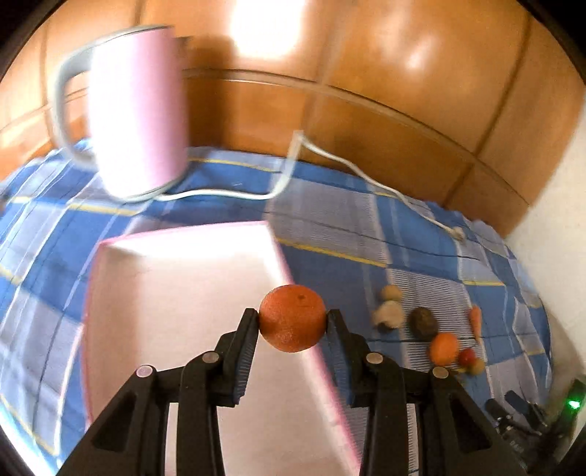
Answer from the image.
<question>Which one's further back, pixel (x=373, y=385) or pixel (x=463, y=211)?</question>
<answer>pixel (x=463, y=211)</answer>
<question>Which one's further back, pixel (x=265, y=308) or pixel (x=201, y=157)?</question>
<answer>pixel (x=201, y=157)</answer>
<question>Which one's further back, pixel (x=275, y=339) or pixel (x=236, y=304)?</question>
<answer>pixel (x=236, y=304)</answer>
<question>Guess how far pixel (x=348, y=353) is from the lens.</question>
<answer>7.5 cm</answer>
<question>How long would a straight line from pixel (x=373, y=385) to pixel (x=236, y=304) be?</question>
<answer>16.0 cm</answer>
<question>If you measured straight from pixel (x=201, y=157) to pixel (x=275, y=339) with a ruler, what would you get?</question>
<answer>35.5 cm</answer>
<question>What distance is there between pixel (x=463, y=211) and pixel (x=265, y=308)?</question>
<answer>62.6 cm</answer>
